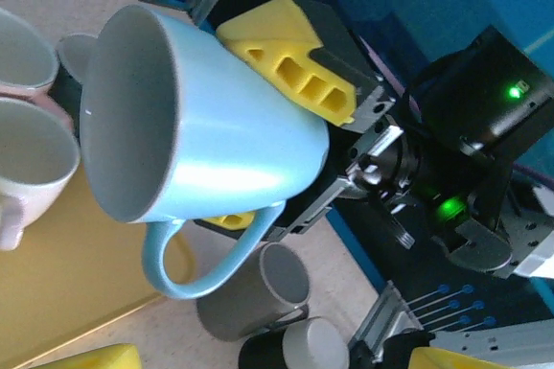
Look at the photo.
<question>Let me know whether the blue mug at 220,124 exceeds 7.5 in in width.</question>
<answer>No.</answer>
